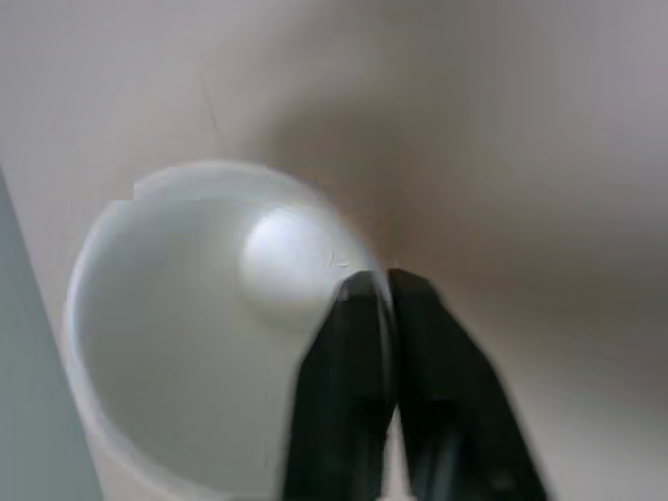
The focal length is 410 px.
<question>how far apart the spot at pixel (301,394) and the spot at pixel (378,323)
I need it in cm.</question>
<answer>1.8 cm</answer>
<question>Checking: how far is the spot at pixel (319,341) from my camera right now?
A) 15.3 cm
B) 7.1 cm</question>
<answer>B)</answer>
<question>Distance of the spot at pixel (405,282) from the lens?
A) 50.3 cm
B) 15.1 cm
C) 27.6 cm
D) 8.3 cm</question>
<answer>D)</answer>
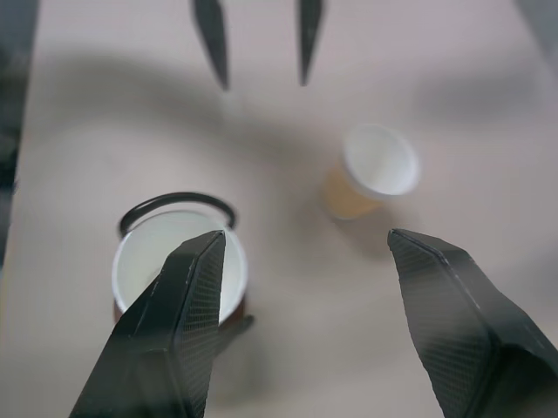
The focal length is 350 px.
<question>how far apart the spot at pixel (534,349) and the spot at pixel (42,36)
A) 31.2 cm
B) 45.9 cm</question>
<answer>B)</answer>
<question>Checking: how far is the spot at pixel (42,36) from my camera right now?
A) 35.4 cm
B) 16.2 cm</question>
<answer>A)</answer>
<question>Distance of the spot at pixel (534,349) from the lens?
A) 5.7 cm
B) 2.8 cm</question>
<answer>A)</answer>
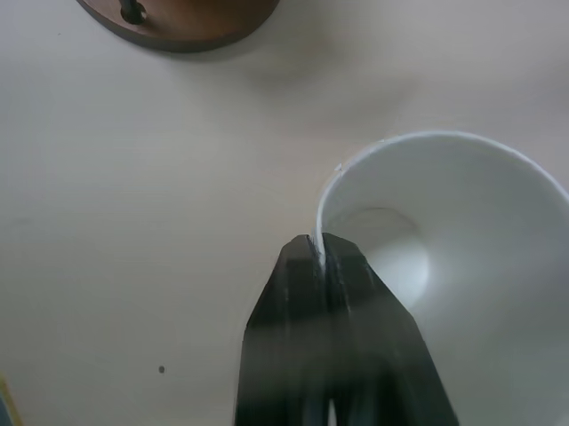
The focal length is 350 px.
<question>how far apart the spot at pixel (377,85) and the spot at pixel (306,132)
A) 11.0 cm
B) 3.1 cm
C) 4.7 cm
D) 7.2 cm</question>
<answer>C)</answer>
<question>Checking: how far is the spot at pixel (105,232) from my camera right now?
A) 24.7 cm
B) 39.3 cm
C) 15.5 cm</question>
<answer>C)</answer>
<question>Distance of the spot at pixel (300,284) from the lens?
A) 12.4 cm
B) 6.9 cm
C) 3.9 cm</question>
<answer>B)</answer>
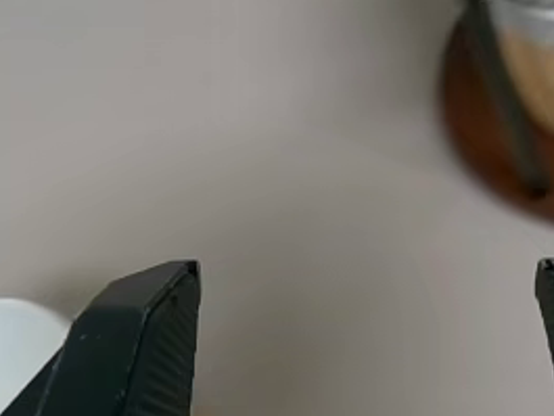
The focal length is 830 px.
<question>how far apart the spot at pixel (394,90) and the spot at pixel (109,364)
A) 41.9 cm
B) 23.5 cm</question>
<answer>B)</answer>
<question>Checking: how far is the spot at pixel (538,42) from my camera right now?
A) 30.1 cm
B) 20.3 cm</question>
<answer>B)</answer>
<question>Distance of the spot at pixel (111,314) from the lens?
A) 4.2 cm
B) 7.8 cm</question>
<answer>B)</answer>
